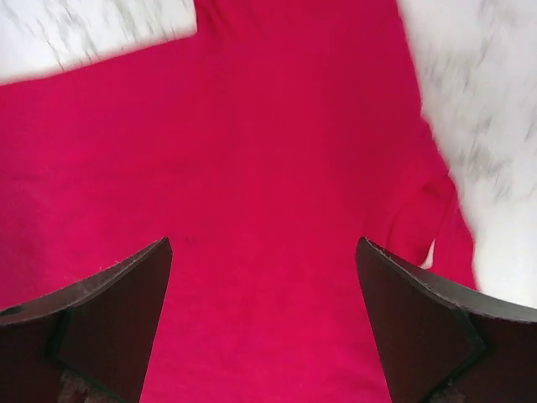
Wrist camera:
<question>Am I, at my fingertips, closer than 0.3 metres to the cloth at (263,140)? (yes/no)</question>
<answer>yes</answer>
